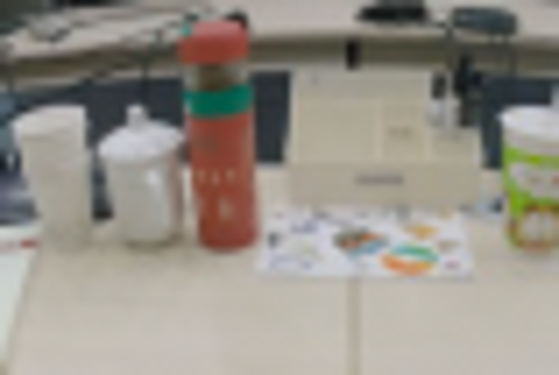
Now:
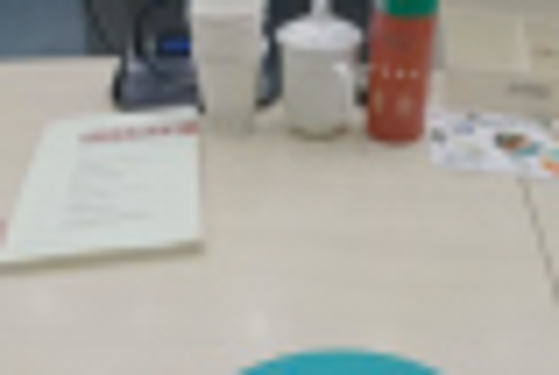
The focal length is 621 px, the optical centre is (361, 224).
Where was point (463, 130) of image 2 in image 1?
[303, 230]
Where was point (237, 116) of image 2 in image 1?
[68, 230]
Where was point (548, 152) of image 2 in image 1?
[394, 247]
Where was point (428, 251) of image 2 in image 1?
[219, 369]
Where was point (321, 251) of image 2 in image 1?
[111, 371]
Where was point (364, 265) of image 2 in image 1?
out of view
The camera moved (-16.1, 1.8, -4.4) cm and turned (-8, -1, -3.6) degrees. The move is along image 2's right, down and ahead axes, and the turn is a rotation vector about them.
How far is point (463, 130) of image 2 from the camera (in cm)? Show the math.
Same point in image 1: (303, 230)
Lens distortion: small
Without the rotation = (303, 230) rotated by (8, 1, 3.6) degrees = (316, 140)
Shift in x = 316 - 463 = -147 px
Pixels from centre = 316 - 361 = -45 px
Depth = (focal length × move right - pixels from centre × move ahead) / shift = (621 × (-16.1) - (-45) × (-4.4)) / (-147) = (-9998.1 - 198) / (-147) = -10196.1 / (-147) = 69.4 cm
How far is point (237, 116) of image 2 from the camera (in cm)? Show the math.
Same point in image 1: (68, 230)
Lens distortion: too large to triangulate
Depth ≈ 65.8 cm
